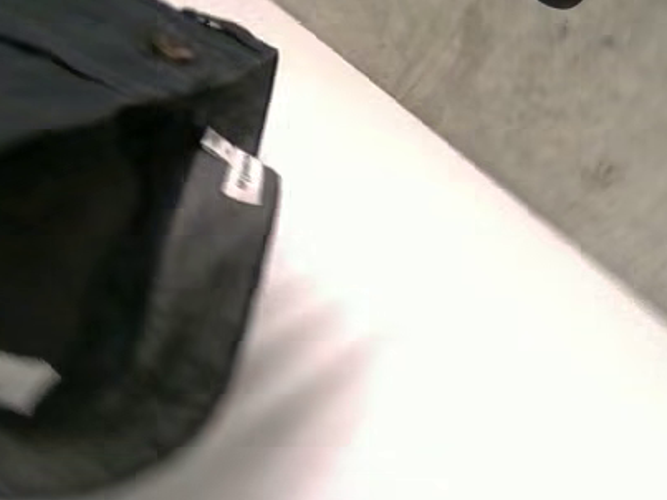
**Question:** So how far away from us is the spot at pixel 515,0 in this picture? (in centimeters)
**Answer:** That's 63.3 cm.

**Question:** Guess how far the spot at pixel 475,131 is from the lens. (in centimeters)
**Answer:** 68.4 cm, roughly.

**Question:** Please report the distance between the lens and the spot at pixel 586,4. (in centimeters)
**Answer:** Estimated at 60.5 cm.

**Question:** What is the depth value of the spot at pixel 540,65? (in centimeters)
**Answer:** It's 63.7 cm away.

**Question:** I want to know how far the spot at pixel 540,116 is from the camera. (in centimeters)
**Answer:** Somewhere near 64.9 cm.

